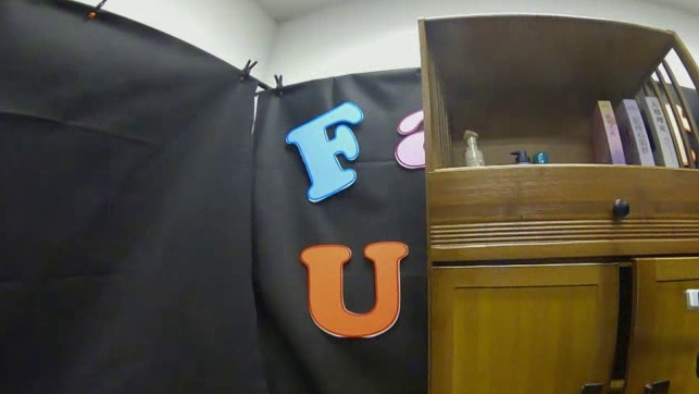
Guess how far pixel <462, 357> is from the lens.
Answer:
0.417 meters from the camera.
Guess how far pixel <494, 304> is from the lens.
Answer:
0.418 meters from the camera.
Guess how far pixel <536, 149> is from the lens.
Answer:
0.820 meters from the camera.
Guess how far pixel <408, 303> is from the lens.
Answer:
0.883 meters from the camera.
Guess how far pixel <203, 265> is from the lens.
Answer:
0.844 meters from the camera.
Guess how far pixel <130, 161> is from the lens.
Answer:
0.725 meters from the camera.
